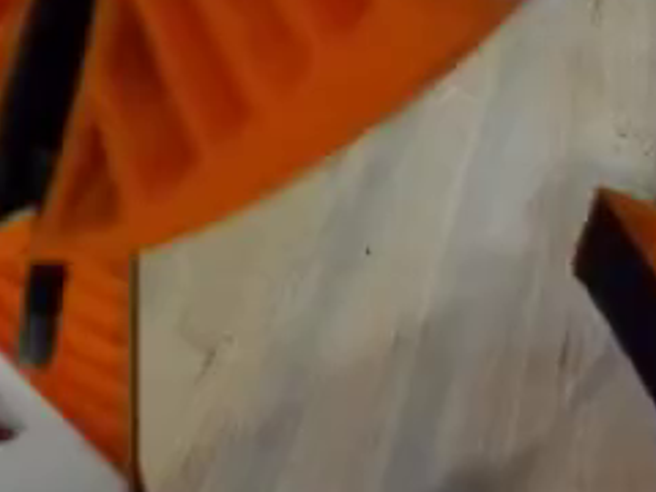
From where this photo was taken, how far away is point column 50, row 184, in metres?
0.125 metres

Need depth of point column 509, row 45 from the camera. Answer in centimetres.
61.1 centimetres

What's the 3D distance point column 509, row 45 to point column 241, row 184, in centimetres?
52.5 centimetres

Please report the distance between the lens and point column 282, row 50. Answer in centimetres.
10.6 centimetres

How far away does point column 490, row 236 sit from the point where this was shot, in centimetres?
47.0 centimetres

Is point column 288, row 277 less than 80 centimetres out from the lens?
Yes

